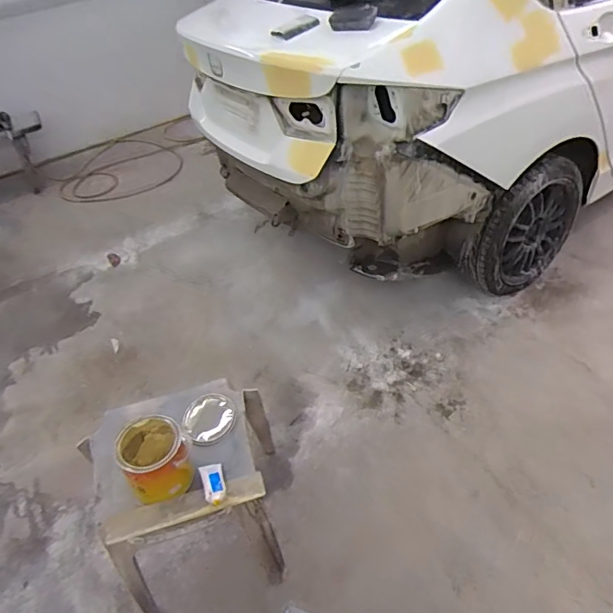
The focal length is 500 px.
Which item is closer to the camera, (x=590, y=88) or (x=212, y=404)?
(x=212, y=404)

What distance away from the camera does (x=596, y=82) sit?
191.3cm

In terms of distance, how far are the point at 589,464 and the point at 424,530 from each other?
614mm

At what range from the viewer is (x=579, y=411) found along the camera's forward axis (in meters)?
1.859

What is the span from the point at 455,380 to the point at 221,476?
110.6 cm

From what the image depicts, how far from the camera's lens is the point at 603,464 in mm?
1706

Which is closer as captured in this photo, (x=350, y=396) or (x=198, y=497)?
(x=198, y=497)

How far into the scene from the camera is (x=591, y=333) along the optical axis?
2.142m

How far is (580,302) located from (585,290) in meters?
0.089

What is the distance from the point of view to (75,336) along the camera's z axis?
253.2cm

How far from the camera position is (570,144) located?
1.989 metres

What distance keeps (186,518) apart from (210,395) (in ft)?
1.229

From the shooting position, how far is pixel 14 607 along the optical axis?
163.4 cm

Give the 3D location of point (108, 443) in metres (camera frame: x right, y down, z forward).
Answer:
(-0.546, 0.379, 1.390)

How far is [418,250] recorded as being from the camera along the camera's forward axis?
2.075 meters

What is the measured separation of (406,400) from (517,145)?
1.034 m

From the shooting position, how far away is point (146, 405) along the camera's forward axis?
4.977 ft

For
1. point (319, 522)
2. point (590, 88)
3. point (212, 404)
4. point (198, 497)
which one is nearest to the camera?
point (198, 497)

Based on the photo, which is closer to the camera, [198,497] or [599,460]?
[198,497]

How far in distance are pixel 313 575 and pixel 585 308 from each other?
64.90 inches

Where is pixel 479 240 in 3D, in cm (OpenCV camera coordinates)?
(69.2, -26.6, 201.7)

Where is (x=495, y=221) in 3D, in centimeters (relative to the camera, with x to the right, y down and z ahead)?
(74.2, -33.6, 198.5)

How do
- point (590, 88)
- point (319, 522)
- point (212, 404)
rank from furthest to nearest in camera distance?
point (590, 88) → point (319, 522) → point (212, 404)
